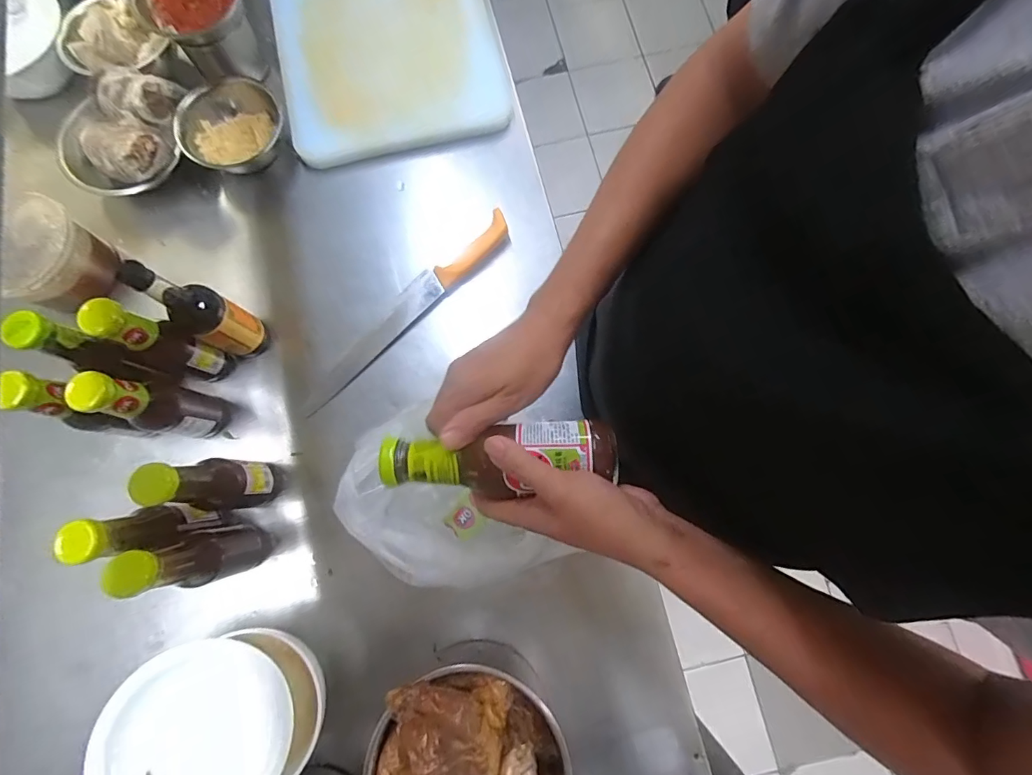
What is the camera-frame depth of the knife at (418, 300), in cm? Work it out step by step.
Opposite edges: (308, 399), (507, 223)
True size parallel to the image plane: about 38.4 cm
Size in pixels = sqrt((507 - 308)^2 + (399 - 223)^2) = 266 px
Focal length: about 450 px
Depth = focal length * true size / size in pixels = 450 * 38.4 / 266 = 65.0 cm
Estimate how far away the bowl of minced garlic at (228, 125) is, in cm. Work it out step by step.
Opposite edges: (173, 125), (283, 125)
True size parallel to the image plane: about 16.7 cm
Size in pixels = 283 - 173 = 110 px
Depth = focal length * true size / size in pixels = 450 * 16.7 / 110 = 68.3 cm
